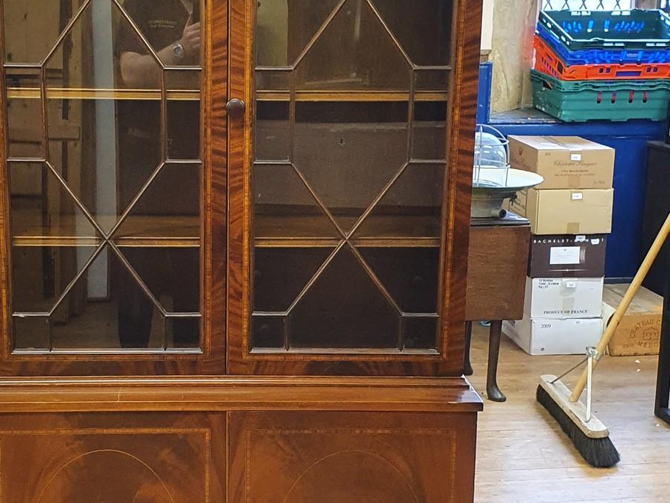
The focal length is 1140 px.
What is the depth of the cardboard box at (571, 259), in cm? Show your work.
Edges: (528, 256), (606, 256)
Actual span ≈ 34.9 cm
Span in the image = 606 - 528 = 78 px
Distance from the camera = focal length × actual span / span in the image = 1140 × 34.9 / 78 = 510.1 cm
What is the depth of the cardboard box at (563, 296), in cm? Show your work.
Edges: (524, 298), (602, 298)
Actual span ≈ 35.5 cm
Span in the image = 602 - 524 = 78 px
Distance from the camera = focal length × actual span / span in the image = 1140 × 35.5 / 78 = 518.8 cm
